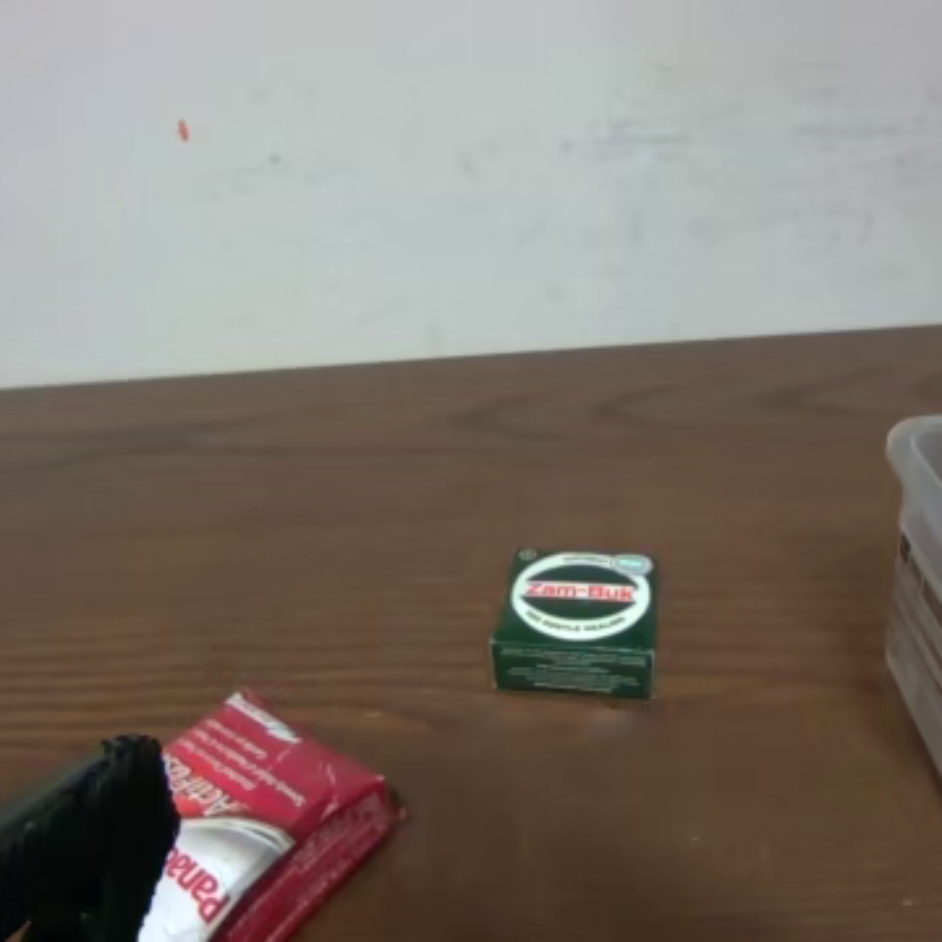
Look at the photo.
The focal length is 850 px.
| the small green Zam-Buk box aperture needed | 61 millimeters. |
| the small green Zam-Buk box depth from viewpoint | 321 millimeters. |
